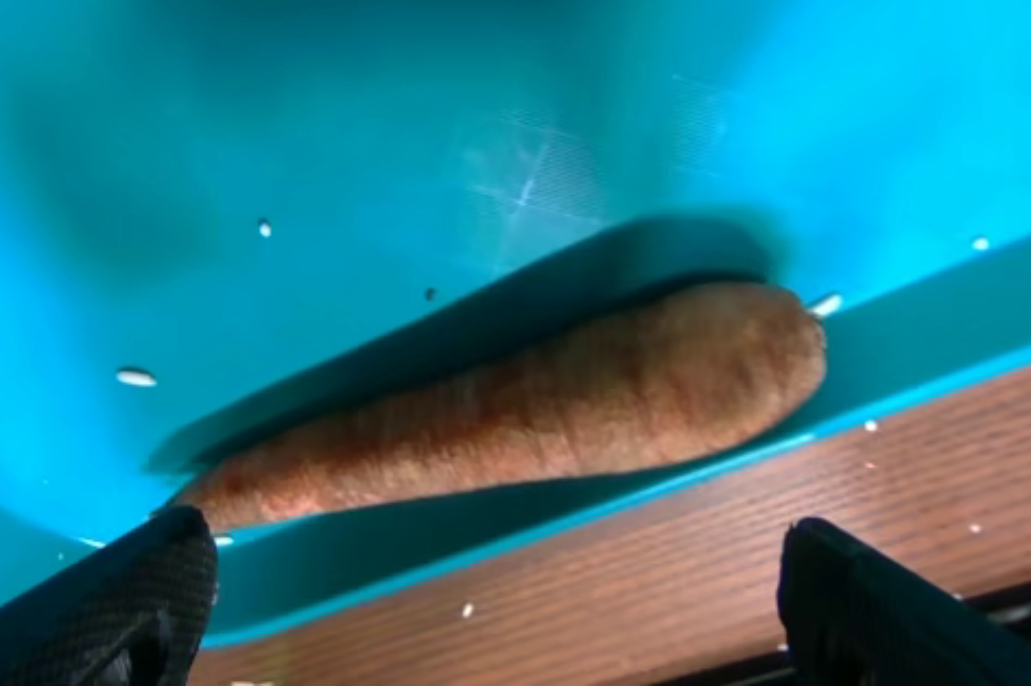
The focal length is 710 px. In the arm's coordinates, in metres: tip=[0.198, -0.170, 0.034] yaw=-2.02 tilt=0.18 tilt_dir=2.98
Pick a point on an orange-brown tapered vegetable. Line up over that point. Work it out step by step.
Orange-brown tapered vegetable: at (656, 387)
Where the gripper would land: (487, 424)
Offset right in the picture ≈ 0.025 m
Offset up in the picture ≈ 0.010 m
Picture right, in the arm's axes = (cos(yaw), sin(yaw)) = (cos(-2.02), sin(-2.02)) = (-0.434, -0.901)
Picture up, in the arm's axes = (-sin(yaw), cos(yaw)) = (0.901, -0.434)
Move = offset right × picture right + offset up × picture up = 0.025 × (-0.434, -0.901) + 0.010 × (0.901, -0.434) = (-0.002, -0.027) m
Goal = tip + move = (0.198, -0.170) + (-0.002, -0.027) = (0.196, -0.197) m
Length of the move = √((-0.002)² + (-0.027)²) = 0.027 m
Lined up before the move (within 0.02 m)? 0.027 ≥ 0.02, so no
